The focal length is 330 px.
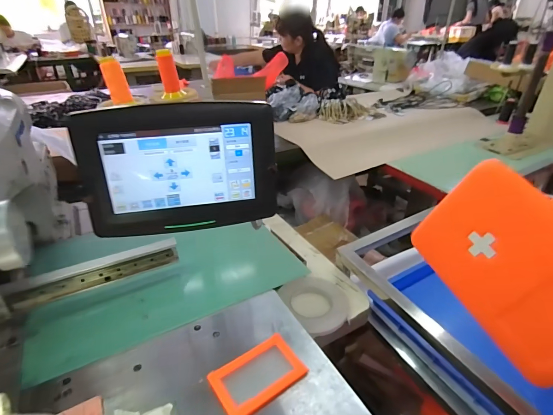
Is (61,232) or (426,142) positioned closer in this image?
(61,232)

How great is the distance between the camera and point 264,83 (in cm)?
128.5

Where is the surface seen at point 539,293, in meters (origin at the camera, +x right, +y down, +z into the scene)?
(0.312, 0.102, 0.395)

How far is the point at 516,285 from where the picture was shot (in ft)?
1.37

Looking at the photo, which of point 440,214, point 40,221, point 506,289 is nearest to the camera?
point 506,289

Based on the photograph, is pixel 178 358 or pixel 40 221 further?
pixel 40 221

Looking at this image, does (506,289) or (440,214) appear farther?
(440,214)

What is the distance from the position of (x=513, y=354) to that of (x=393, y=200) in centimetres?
161.2

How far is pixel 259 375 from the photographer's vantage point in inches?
15.53

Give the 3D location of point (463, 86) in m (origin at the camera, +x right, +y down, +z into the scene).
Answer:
(1.042, -0.674, 1.868)

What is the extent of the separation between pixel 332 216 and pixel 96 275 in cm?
88.7

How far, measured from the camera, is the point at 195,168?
1.204ft

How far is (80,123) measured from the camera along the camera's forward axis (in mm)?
324

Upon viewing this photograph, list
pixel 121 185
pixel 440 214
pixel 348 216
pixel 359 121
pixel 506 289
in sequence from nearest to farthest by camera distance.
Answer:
pixel 121 185
pixel 506 289
pixel 440 214
pixel 348 216
pixel 359 121

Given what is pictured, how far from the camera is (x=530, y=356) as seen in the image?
0.41 meters

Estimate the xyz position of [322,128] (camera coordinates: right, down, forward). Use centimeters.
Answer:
(19.8, -34.0, 143.7)

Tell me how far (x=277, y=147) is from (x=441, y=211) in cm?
90.7

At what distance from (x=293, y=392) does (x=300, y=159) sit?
942 mm

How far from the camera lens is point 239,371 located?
0.40 metres

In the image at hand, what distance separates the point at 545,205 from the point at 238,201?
35.4 centimetres

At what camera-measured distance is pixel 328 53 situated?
75.48 inches

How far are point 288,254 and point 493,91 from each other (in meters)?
1.74

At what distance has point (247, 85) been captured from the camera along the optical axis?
1294 millimetres
